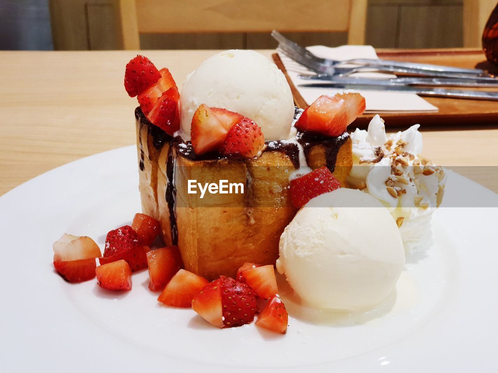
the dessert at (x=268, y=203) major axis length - 17.1 cm.
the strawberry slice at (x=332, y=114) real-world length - 3.3 cm.
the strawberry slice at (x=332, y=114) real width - 2.0 cm.
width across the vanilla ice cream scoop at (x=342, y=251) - 5.3 cm.
